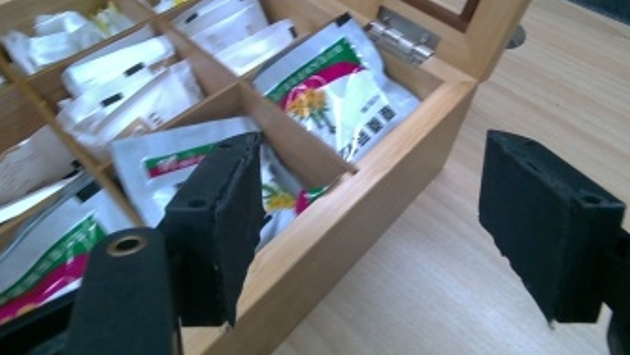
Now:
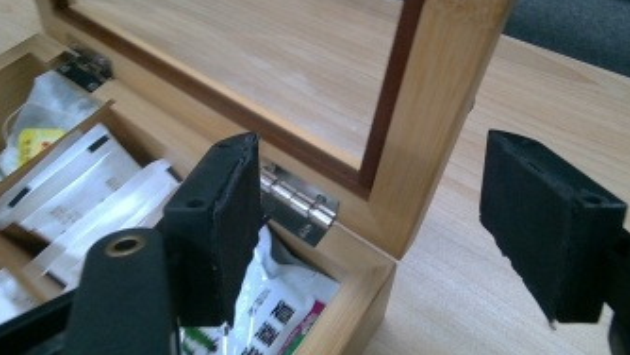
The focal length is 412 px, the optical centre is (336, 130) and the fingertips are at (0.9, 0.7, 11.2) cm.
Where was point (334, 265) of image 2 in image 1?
[431, 78]
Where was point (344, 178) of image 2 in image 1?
[448, 17]
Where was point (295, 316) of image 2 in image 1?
[395, 118]
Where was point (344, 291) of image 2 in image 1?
[437, 94]
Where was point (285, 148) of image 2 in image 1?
out of view
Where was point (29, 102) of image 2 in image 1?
out of view
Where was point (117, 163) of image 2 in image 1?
[255, 15]
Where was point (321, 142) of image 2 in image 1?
out of view
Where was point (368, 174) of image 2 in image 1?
[468, 14]
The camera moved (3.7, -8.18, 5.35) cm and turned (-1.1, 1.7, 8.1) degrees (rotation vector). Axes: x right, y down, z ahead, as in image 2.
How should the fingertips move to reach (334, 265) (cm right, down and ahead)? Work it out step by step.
In image 1: (431, 78)
Lens distortion: small
With the camera's turn undone = (431, 78) rotated by (1.1, -1.7, -8.1) degrees = (410, 58)
Parallax in y = 58 - 265 = -207 px
Pixels from centre = 58 - 130 = -72 px
Depth = (focal length * move down - pixels from centre * move ahead) / parallax = (412 * (-8.18) - (-72) * 5.35) / (-207) = (-3370.16 - (-385.2)) / (-207) = -2984.96 / (-207) = 14.4 cm
Right of the camera = (x - centre x) * depth / focal length = (334 - 336) * 14.4 / 412 = -0.1 cm
Down from the camera = (y - centre y) * depth / focal length = (265 - 130) * 14.4 / 412 = 4.7 cm
Offset = (right, down, depth) - fingertips = (-0.1, 4.7, 14.4) - (0.9, 0.7, 11.2) = (-1.0, 4.0, 3.2) cm
Between the fingers? no
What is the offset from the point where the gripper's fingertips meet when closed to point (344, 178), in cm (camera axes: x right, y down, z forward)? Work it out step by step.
In image 1: (448, 17)
Lens distortion: small
With the camera's turn undone = (448, 17) rotated by (1.1, -1.7, -8.1) degrees = (418, -5)
Parallax in y = -5 - 178 = -183 px
Pixels from centre = -5 - 130 = -135 px
Depth = (focal length * move down - pixels from centre * move ahead) / parallax = (412 * (-8.18) - (-135) * 5.35) / (-183) = (-3370.16 - (-722.25)) / (-183) = -2647.91 / (-183) = 14.5 cm
Right of the camera = (x - centre x) * depth / focal length = (344 - 336) * 14.5 / 412 = 0.3 cm
Down from the camera = (y - centre y) * depth / focal length = (178 - 130) * 14.5 / 412 = 1.7 cm
Offset = (right, down, depth) - fingertips = (0.3, 1.7, 14.5) - (0.9, 0.7, 11.2) = (-0.6, 1.0, 3.3) cm
Between the fingers? no
